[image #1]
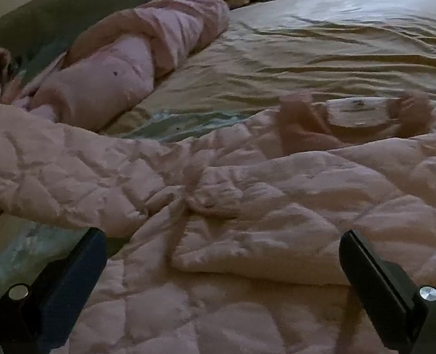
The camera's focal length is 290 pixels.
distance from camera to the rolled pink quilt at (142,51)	0.821 m.
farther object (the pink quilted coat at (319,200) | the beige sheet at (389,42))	The beige sheet.
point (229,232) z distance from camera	0.293 m.
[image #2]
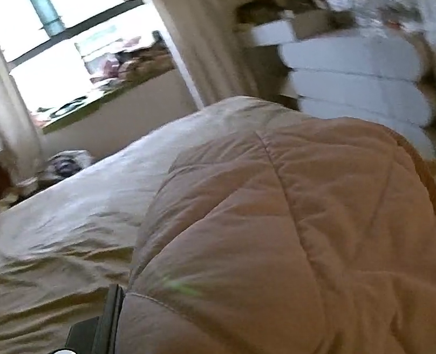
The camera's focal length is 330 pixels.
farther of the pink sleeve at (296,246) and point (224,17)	Point (224,17).
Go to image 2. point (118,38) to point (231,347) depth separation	2.857 m.
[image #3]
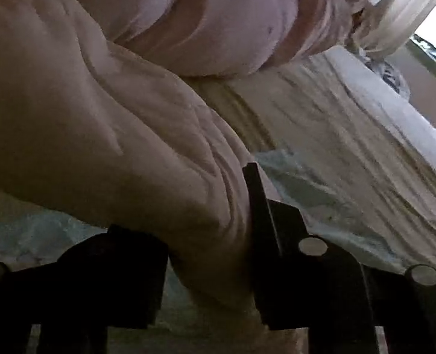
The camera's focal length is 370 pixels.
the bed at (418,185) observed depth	0.825 m.
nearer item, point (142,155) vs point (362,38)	Point (142,155).
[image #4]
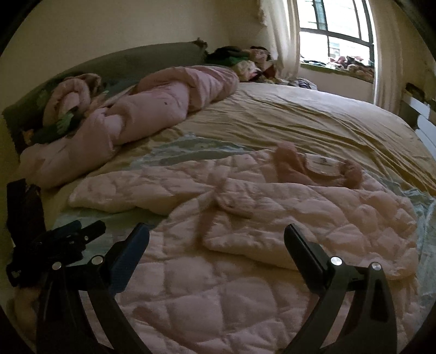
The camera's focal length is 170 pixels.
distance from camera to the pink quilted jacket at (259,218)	0.250 m.
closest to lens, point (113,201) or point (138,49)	Point (113,201).
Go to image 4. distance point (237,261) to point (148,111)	0.655 m.
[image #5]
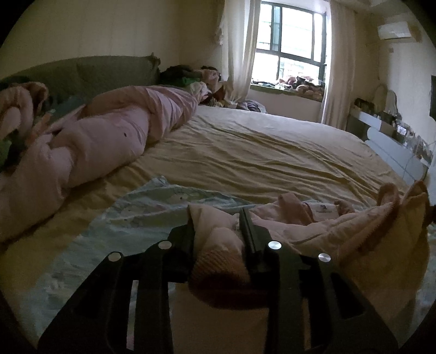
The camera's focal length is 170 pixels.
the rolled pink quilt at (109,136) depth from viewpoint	0.455 m.
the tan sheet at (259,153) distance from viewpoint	0.708 m.
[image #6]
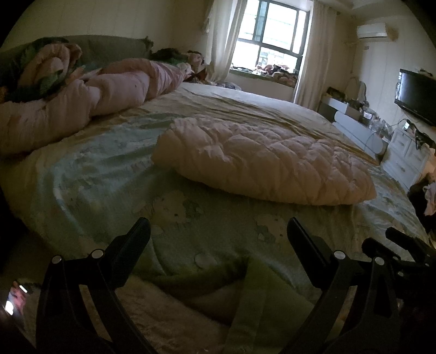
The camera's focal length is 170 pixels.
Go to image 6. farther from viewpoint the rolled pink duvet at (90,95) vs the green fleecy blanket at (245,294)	The rolled pink duvet.
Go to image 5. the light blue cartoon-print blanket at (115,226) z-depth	0.339 m.
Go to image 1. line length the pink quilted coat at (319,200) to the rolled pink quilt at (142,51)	0.774 m.
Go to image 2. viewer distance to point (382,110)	1.344 m.
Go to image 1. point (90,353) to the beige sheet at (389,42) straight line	0.821 m.
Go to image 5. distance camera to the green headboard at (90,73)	0.781 m.
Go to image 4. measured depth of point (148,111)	0.624 m.
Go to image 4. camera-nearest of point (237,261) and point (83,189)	Point (237,261).
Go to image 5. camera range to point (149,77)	1.425 m.
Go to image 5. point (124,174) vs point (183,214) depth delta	0.134 m.
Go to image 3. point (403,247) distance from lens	0.572 m.
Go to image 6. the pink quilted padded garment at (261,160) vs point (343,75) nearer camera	The pink quilted padded garment at (261,160).
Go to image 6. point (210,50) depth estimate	2.151 m.
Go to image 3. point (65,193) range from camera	0.069 m.
